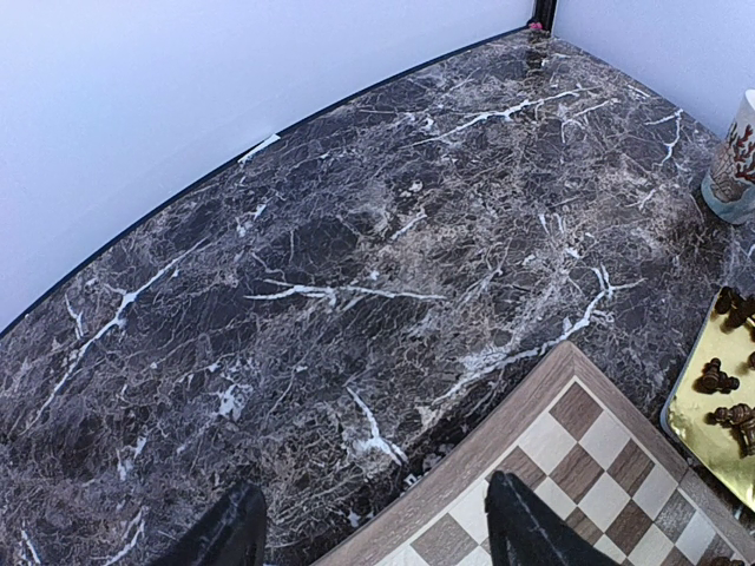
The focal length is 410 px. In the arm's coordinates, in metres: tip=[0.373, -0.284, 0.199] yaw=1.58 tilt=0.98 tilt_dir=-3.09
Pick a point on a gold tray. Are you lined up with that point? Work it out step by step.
Gold tray: pixel (693, 418)
Spot straight below the gripper: (391, 506)
Offset right in the image ~ 0.251 m
Offset up in the image ~ 0.033 m
Image right, in the arm's axes = (cos(yaw), sin(yaw)) = (cos(1.58), sin(1.58)) = (-0.009, 1.000)
Image up, in the arm's axes = (-sin(yaw), cos(yaw)) = (-1.000, -0.009)
Move = offset right * image right + offset up * image up = 0.251 * (-0.009, 1.000) + 0.033 * (-1.000, -0.009) = (-0.035, 0.251) m
Goal = tip + move = (0.373, -0.284) + (-0.035, 0.251) = (0.338, -0.033) m
Distance to move = sqrt((-0.035)**2 + 0.251**2) = 0.253 m
Lined up (within 0.02 m)? 0.253 >= 0.02, so no
